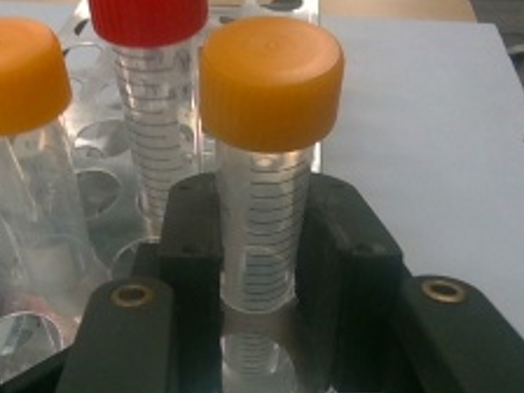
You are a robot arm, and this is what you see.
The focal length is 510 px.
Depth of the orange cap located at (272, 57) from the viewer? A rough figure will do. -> 6 centimetres
